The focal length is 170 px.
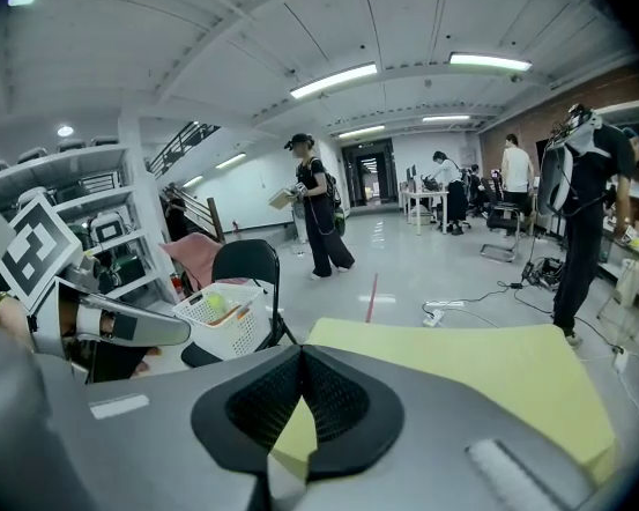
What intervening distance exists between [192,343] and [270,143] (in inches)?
195.04

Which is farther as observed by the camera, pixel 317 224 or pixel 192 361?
pixel 317 224

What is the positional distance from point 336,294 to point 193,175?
615.9 cm

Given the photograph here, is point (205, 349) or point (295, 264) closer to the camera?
point (205, 349)

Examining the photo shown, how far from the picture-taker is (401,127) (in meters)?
4.192

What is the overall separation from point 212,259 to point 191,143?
16.573 ft

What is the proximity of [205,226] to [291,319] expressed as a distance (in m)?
4.652

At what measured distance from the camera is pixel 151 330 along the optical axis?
108mm

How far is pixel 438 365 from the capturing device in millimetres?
411

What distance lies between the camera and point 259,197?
485.0cm

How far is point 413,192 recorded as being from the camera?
10.250 ft

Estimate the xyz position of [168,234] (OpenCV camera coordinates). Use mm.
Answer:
(-3266, -485, 2992)

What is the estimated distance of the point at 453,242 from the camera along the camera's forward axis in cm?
240.5

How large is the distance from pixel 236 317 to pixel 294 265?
206.1 centimetres

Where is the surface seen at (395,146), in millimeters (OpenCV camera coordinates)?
(2386, -3336, 4710)

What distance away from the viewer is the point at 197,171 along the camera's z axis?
15.339 feet

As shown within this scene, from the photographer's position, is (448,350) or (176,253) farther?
(176,253)

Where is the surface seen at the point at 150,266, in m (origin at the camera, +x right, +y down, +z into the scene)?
(-1.849, 0.114, 1.427)

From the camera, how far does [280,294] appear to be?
6.016ft

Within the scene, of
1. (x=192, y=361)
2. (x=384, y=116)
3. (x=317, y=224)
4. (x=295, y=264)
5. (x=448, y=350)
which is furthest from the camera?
(x=384, y=116)

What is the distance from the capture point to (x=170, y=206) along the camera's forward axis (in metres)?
2.757

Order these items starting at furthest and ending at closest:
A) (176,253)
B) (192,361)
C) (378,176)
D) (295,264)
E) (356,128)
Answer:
(378,176) → (356,128) → (295,264) → (176,253) → (192,361)

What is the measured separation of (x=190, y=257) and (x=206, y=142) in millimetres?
4166
